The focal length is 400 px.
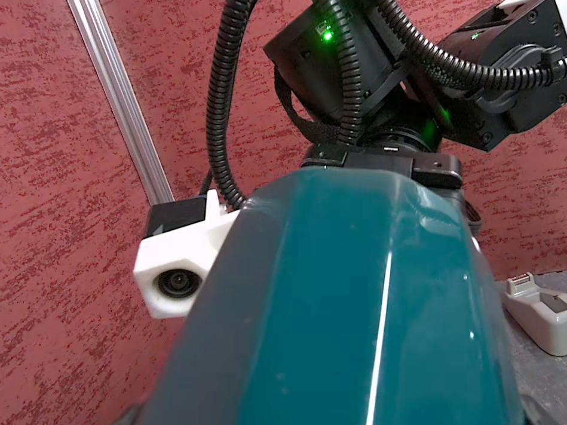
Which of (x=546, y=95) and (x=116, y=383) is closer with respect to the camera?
(x=546, y=95)

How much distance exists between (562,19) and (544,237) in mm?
576

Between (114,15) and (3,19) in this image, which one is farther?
(114,15)

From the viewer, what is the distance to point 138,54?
0.73 metres

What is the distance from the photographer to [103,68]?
2.393ft

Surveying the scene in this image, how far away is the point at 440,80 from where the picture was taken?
20.1 cm

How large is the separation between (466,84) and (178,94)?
0.64m

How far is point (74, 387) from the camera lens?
23.26 inches

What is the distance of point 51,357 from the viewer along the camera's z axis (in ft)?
1.85

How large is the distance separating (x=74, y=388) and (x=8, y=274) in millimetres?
172

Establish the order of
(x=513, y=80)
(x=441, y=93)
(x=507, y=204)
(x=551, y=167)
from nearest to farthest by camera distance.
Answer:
(x=513, y=80) → (x=441, y=93) → (x=551, y=167) → (x=507, y=204)

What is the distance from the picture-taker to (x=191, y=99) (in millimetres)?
740

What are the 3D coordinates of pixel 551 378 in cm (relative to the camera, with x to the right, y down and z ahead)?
(32.1, 18.6, 45.6)

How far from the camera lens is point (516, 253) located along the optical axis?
0.69 m

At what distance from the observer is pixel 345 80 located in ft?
0.61

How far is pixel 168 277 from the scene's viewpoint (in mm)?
190

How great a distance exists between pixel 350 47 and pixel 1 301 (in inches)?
20.40

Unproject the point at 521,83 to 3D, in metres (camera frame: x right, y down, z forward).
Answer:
(0.116, -0.059, 0.182)

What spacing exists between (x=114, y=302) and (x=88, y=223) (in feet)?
0.41

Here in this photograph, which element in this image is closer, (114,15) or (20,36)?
(20,36)

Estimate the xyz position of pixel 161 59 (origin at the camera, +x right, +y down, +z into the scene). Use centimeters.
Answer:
(-21.1, -25.4, 72.7)

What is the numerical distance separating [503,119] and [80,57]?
0.70 m

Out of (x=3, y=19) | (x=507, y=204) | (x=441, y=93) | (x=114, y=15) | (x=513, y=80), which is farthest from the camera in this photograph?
(x=114, y=15)
